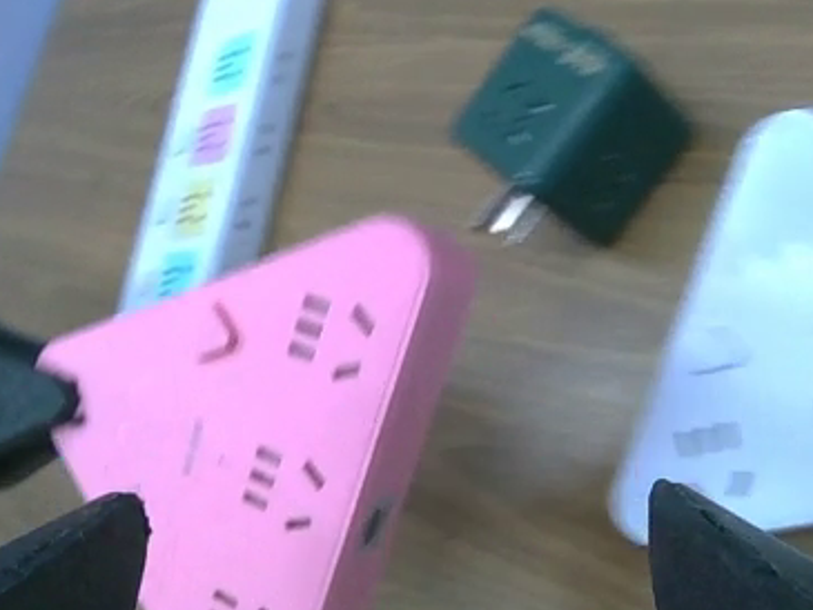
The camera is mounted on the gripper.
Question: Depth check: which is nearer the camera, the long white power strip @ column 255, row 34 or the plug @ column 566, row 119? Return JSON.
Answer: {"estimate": "plug"}

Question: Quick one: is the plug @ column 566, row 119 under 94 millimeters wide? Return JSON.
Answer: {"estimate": true}

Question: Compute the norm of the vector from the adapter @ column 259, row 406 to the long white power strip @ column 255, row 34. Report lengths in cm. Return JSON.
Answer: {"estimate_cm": 31.5}

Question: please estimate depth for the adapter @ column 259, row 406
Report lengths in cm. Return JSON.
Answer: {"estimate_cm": 23.3}

